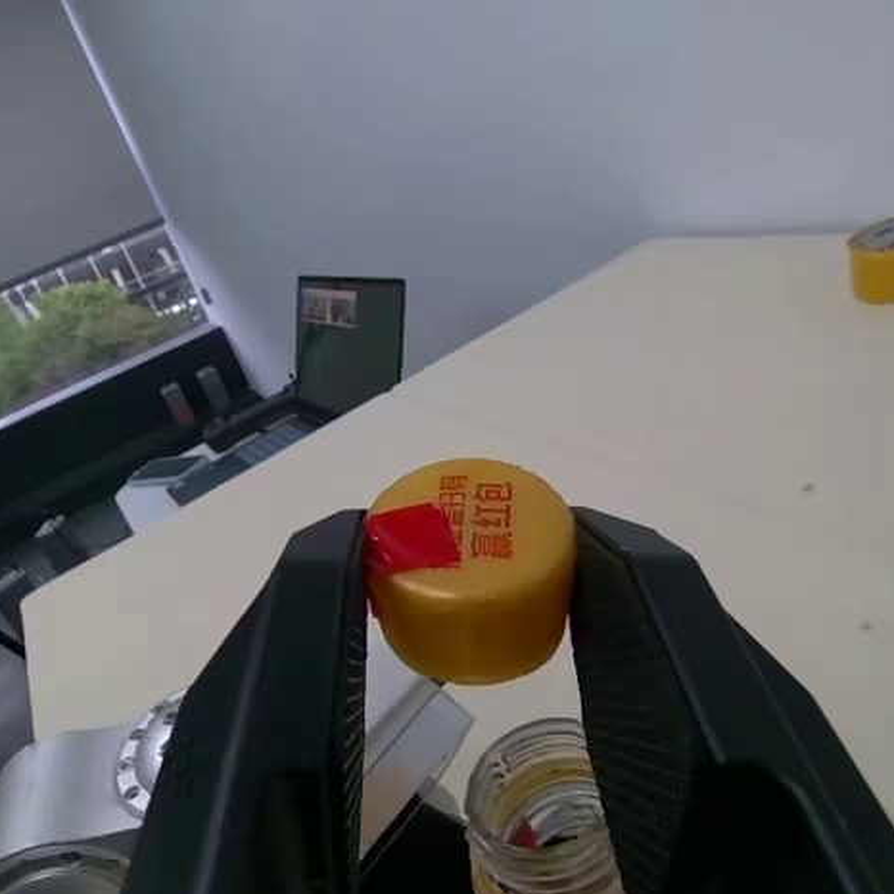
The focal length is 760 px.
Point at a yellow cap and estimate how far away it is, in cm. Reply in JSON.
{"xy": [474, 572], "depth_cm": 8.7}
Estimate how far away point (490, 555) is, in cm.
8.9
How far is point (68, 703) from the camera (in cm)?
49.8
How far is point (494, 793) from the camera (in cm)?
17.6
